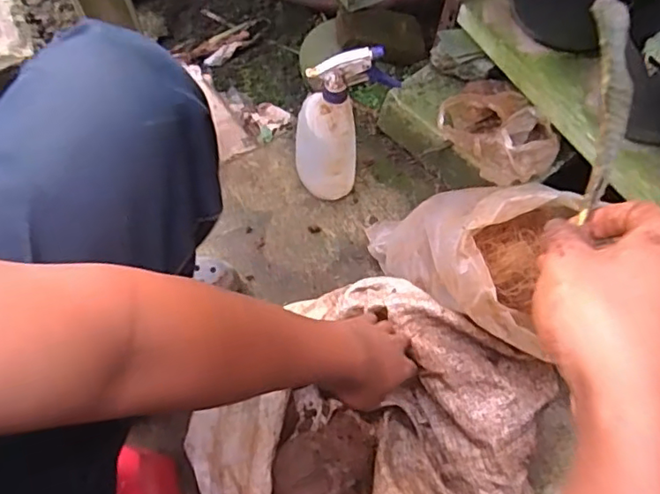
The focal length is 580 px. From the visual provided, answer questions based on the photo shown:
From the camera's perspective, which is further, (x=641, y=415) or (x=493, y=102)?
(x=493, y=102)

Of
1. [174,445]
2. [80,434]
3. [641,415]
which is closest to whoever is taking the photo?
[641,415]

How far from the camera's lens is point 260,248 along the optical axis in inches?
33.16

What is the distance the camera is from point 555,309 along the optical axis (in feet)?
0.827

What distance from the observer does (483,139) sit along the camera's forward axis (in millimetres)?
827

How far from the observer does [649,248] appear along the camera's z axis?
10.06 inches

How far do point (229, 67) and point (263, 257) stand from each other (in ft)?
1.513

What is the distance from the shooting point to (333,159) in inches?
32.00

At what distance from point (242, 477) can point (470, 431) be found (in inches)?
9.76

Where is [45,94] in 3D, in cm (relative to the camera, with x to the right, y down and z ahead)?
(-17.7, -9.5, 35.9)

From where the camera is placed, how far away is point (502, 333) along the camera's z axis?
59.1 cm

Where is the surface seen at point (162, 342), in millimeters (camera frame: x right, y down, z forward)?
(-92, 53, 318)

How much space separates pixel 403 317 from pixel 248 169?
0.391 metres

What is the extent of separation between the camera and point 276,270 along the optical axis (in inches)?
32.68

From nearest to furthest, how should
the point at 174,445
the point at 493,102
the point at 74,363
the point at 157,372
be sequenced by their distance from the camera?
the point at 74,363
the point at 157,372
the point at 174,445
the point at 493,102

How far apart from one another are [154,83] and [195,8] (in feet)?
3.004

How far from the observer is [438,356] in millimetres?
646

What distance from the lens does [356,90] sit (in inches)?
40.08

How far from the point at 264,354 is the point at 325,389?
1.232ft

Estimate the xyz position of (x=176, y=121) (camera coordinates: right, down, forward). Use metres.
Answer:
(-0.099, -0.081, 0.370)

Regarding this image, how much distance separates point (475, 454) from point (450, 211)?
269 millimetres

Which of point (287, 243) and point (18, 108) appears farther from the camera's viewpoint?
point (287, 243)

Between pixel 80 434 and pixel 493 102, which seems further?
pixel 493 102
